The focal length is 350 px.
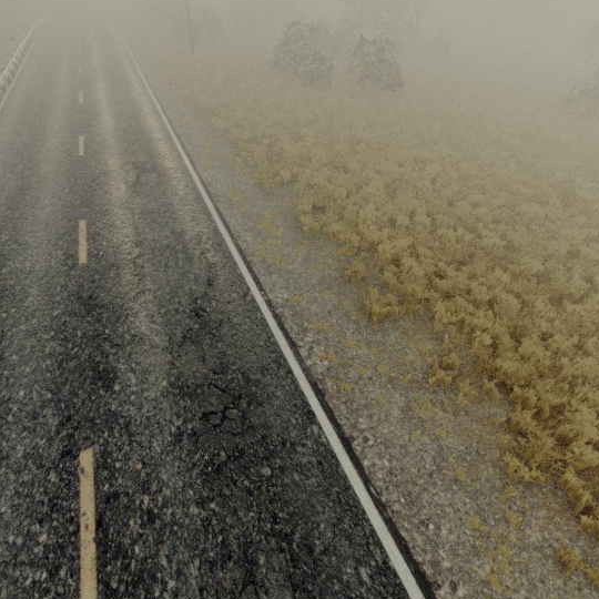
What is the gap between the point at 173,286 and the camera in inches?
341

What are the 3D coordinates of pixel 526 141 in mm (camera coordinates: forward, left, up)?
(17124, -11432, 7963)

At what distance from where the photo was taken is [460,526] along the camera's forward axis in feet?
17.1

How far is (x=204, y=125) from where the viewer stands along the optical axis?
17.9 meters

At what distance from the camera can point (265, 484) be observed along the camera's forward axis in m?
5.45

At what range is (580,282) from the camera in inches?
355

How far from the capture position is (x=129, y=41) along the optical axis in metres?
35.0

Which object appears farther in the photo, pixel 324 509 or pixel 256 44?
pixel 256 44

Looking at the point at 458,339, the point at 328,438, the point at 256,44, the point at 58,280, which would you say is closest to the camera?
the point at 328,438

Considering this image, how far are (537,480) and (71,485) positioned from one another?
7.19 meters

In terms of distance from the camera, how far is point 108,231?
33.8ft

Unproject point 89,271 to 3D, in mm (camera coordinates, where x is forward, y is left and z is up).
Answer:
(8982, 5122, 703)

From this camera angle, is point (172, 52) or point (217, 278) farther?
point (172, 52)

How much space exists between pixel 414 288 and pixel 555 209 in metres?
7.79

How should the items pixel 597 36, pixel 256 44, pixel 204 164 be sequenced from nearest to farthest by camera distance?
pixel 204 164
pixel 597 36
pixel 256 44

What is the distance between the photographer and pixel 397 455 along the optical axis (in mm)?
5973

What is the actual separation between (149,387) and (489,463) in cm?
608

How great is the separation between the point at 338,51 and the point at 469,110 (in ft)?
63.2

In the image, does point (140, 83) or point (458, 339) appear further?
point (140, 83)

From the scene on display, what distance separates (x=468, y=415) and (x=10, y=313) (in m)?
9.62
